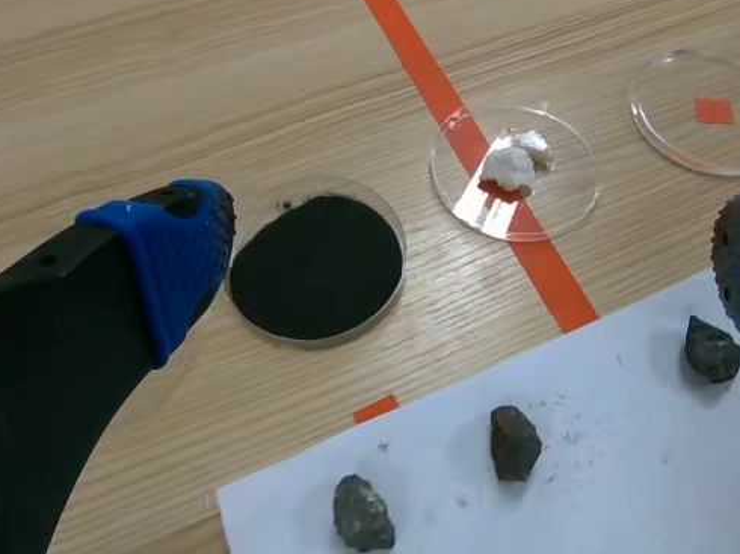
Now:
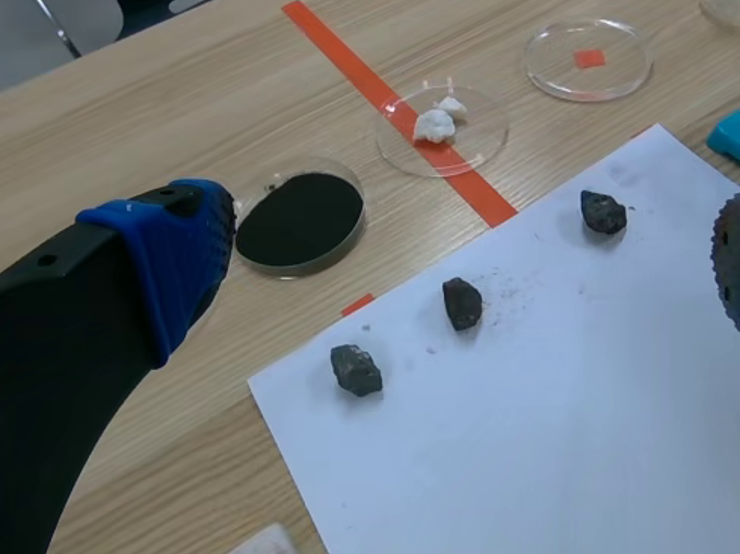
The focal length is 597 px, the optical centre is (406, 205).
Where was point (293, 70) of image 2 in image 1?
[337, 38]
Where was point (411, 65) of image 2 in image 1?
[487, 67]
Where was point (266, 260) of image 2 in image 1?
[263, 321]
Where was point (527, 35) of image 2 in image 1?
[639, 58]
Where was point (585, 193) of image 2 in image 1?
[695, 322]
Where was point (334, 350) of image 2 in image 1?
[339, 490]
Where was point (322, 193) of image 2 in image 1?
[350, 232]
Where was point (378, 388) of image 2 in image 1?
[387, 547]
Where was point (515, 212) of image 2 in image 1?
[596, 316]
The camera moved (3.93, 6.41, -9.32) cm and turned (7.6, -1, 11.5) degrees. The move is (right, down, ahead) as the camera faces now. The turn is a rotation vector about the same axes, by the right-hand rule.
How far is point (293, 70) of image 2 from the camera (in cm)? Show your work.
Match in image 1: (337, 38)
Lens distortion: small
With the camera's turn undone = (337, 38) rotated by (-7.6, 1, -11.5) degrees = (326, 136)
Shift in y = 136 - 70 = 66 px
Pixels from centre = 136 - 205 = -69 px
Depth = (focal length * move down - pixels from centre * move ahead) / shift = (597 * 6.41 - (-69) * (-9.32)) / 66 = (3826.77 - 643.08) / 66 = 3183.69 / 66 = 48.2 cm
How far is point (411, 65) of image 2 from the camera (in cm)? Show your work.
Match in image 1: (487, 67)
Lens distortion: small
With the camera's turn undone = (487, 67) rotated by (-7.6, 1, -11.5) degrees = (475, 134)
Shift in y = 134 - 65 = 69 px
Pixels from centre = 134 - 205 = -71 px
Depth = (focal length * move down - pixels from centre * move ahead) / shift = (597 * 6.41 - (-71) * (-9.32)) / 69 = (3826.77 - 661.72) / 69 = 3165.05 / 69 = 45.9 cm
